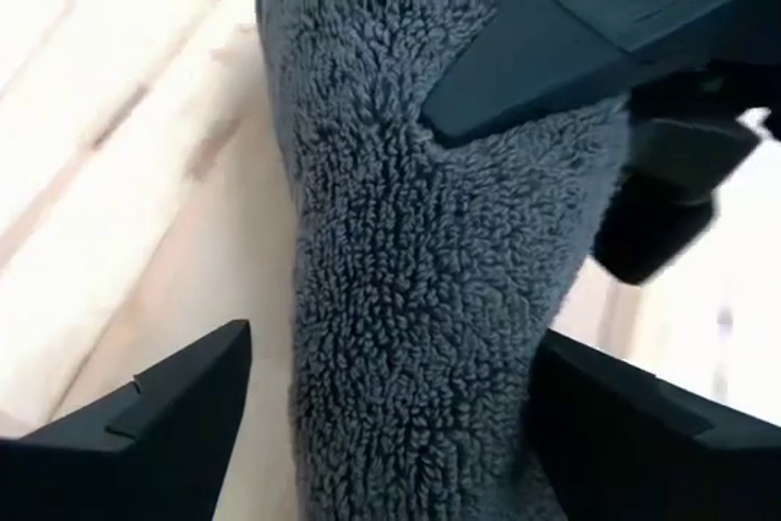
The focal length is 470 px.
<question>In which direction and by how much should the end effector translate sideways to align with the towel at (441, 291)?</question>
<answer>right 0.6 cm</answer>
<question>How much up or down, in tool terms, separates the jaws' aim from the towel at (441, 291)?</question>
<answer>up 2.4 cm</answer>
